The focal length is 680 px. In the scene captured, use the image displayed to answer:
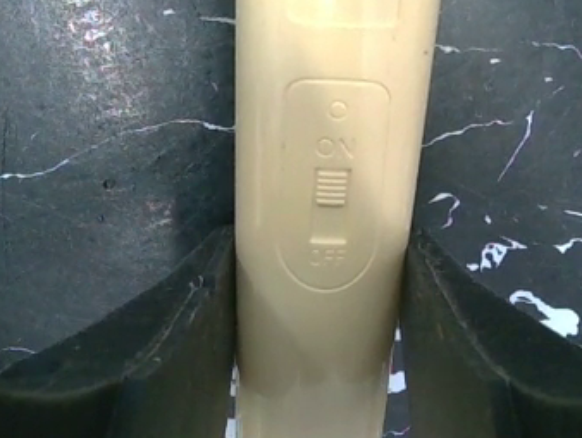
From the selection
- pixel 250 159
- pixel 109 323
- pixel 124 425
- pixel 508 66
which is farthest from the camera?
pixel 508 66

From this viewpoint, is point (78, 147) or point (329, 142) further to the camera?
point (78, 147)

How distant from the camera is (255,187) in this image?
0.382ft

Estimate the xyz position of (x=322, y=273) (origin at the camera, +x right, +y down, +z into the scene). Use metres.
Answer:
(0.006, 0.009, 0.118)

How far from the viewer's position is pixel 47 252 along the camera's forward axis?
155mm

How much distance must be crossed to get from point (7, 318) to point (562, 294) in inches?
5.15

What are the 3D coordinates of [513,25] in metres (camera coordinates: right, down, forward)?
(0.047, -0.041, 0.136)

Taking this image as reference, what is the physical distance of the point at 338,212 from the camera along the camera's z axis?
11.4 cm

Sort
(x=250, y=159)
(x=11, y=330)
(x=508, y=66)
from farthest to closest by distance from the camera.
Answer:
(x=11, y=330), (x=508, y=66), (x=250, y=159)

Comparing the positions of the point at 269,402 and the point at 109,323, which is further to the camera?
the point at 269,402

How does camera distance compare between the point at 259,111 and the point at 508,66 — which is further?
the point at 508,66

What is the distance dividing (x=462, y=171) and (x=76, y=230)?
0.09 metres

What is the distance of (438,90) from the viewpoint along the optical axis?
142 mm

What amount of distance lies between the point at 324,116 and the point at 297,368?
49 mm

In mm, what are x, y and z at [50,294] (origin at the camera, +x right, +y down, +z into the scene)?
(-55, 17, 159)

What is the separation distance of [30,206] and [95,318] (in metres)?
0.03

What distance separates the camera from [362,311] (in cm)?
12.3

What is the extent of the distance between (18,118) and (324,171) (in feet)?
0.24

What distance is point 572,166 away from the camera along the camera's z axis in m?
0.15

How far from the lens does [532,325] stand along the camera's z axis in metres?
0.09

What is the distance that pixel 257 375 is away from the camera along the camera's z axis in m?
0.13

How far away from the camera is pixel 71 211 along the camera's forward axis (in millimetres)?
151

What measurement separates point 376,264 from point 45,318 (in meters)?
0.08
